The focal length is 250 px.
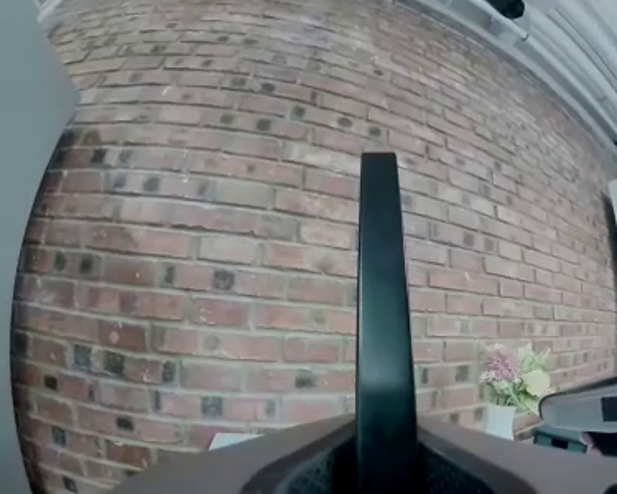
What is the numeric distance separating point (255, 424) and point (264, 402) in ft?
0.156

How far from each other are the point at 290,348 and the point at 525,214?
86.8cm

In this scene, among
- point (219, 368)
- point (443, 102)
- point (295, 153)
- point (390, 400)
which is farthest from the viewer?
point (443, 102)

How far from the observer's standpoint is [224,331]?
1.533 feet

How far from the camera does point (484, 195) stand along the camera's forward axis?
64.7 centimetres

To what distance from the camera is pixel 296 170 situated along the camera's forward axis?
0.575 m

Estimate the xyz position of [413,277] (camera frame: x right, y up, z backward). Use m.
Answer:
(0.242, -0.067, -0.541)

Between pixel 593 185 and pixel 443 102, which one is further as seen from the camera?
pixel 593 185

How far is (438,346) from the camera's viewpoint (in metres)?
0.501

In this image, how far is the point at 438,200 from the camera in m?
0.611

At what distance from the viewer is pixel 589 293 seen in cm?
63.9

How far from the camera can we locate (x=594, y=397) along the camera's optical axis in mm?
81

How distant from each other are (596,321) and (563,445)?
0.765 metres

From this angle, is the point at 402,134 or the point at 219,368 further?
the point at 402,134

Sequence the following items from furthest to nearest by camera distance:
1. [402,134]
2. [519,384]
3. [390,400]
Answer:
1. [402,134]
2. [519,384]
3. [390,400]

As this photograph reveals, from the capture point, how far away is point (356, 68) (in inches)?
27.58

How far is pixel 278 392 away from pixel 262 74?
0.765m

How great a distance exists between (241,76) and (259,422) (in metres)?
0.809

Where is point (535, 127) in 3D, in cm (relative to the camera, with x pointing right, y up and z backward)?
(99.4, 62.6, -83.0)

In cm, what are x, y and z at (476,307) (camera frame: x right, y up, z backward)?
(43.6, -15.0, -54.3)

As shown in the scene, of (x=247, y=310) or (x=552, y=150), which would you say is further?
(x=552, y=150)

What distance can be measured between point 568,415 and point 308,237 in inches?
19.78

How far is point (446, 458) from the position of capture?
0.165 ft
